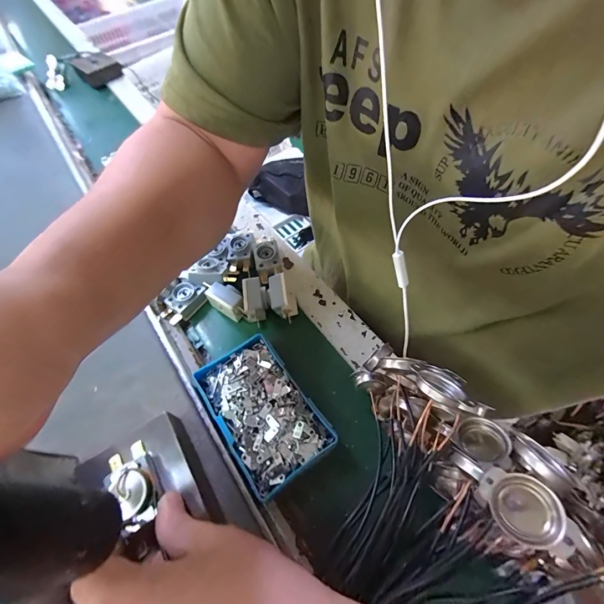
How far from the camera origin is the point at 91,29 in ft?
3.74

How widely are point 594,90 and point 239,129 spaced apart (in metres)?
0.20

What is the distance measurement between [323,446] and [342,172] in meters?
0.21

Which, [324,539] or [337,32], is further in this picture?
[324,539]

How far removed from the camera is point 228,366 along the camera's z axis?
274 mm

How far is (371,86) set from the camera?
0.662 ft

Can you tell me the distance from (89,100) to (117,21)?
1018 millimetres

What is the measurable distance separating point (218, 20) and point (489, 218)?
211 mm

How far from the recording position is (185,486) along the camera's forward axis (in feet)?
0.66

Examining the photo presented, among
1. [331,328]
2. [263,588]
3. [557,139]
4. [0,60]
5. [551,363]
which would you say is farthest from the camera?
[0,60]

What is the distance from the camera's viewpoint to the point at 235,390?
261 mm

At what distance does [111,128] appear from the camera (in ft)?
1.82

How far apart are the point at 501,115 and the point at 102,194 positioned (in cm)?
20.3

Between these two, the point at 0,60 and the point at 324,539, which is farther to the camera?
the point at 0,60

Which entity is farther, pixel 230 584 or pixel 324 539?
pixel 324 539

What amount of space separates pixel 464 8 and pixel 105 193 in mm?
194

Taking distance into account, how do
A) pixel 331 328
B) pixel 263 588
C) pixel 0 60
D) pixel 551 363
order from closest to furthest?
1. pixel 263 588
2. pixel 551 363
3. pixel 331 328
4. pixel 0 60

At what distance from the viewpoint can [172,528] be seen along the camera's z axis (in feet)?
0.55

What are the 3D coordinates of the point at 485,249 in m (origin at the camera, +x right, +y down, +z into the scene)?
(0.117, -0.034, 0.202)

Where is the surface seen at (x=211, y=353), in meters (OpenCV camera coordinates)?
(-0.093, 0.053, 0.325)

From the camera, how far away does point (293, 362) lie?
1.035 feet

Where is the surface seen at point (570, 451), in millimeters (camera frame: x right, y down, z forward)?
(543, 302, 639)

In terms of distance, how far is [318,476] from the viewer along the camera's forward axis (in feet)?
0.83
